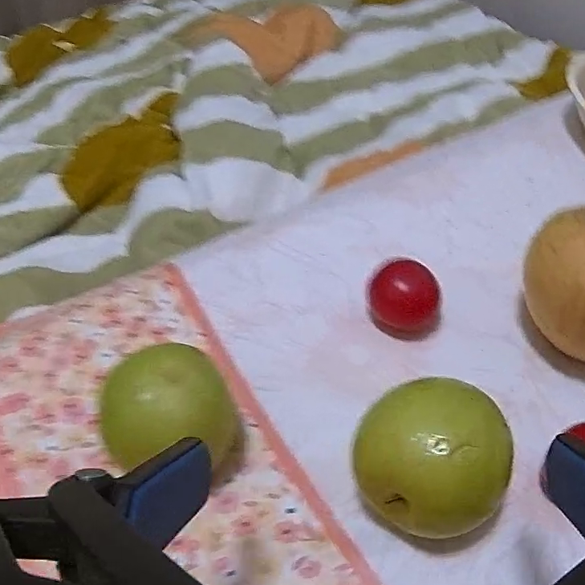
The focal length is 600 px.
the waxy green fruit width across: 5.2 cm
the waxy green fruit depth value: 17.7 cm
